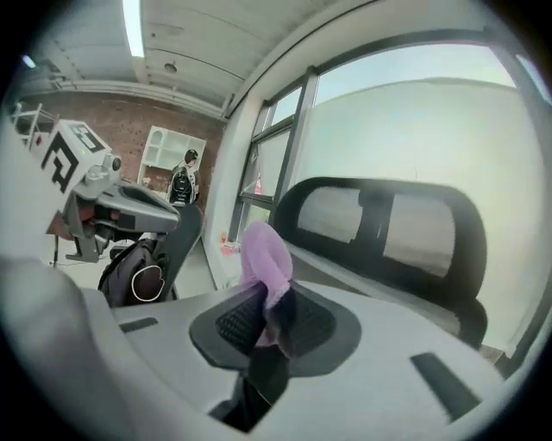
### What's the z-distance of the surface at (242,126) from the camera, in cm? Tell me briefly.
Roughly 155 centimeters from the viewpoint.

### camera distance: the surface at (325,121) less than the surface at (195,277)? (yes/no)
yes

### In this picture, how far from the camera is the surface at (327,224), in cm? Tell me briefly.
Roughly 26 centimeters.

### Let me check the distance from the surface at (242,126) to the surface at (325,121). I need it in cm. Tell me briefly.
roughly 122 centimeters

### Between the surface at (195,277) and the surface at (240,231), how far is it, in cm? Answer in a sentence.
The distance is about 85 centimeters.

### Hey, which is nearer the camera, the surface at (175,164) or the surface at (300,172)? Answer in a sentence.
That would be the surface at (300,172).

